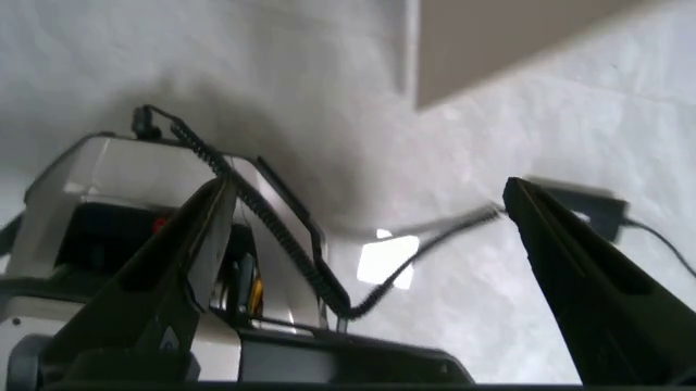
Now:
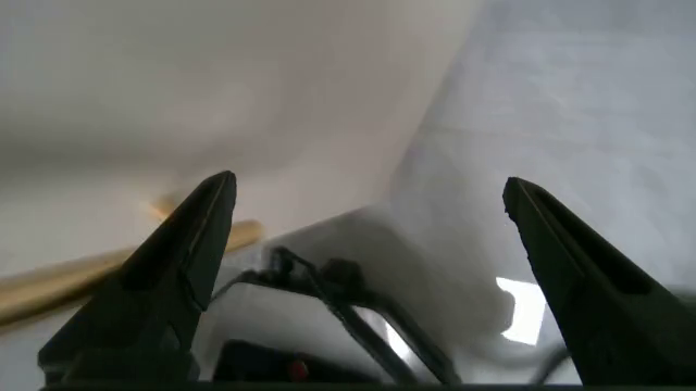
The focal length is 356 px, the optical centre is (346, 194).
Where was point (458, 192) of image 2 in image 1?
[372, 86]
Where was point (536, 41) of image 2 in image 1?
out of view
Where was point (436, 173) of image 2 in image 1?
[354, 66]
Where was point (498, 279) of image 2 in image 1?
[402, 165]
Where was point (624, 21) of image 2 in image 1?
out of view
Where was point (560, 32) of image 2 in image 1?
out of view
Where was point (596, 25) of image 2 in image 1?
out of view
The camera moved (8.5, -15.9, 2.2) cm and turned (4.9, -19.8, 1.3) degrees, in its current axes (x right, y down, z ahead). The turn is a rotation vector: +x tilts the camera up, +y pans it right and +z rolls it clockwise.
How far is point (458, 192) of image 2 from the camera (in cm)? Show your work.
Match in image 1: (372, 86)
Lens distortion: small
Corrected for the turn = (372, 86) rotated by (-4.9, 19.8, -1.3) degrees = (500, 109)
Parallax in y = 109 - 192 = -83 px
Pixels from centre = 109 - 194 = -85 px
Depth = (focal length × move down - pixels from centre × move ahead) / parallax = (356 × (-15.9) - (-85) × 2.2) / (-83) = (-5660.4 - (-187)) / (-83) = -5473.4 / (-83) = 65.9 cm
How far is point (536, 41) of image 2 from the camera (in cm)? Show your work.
Match in image 1: out of view, so can't triangulate
Estimated depth ≈ 58.9 cm
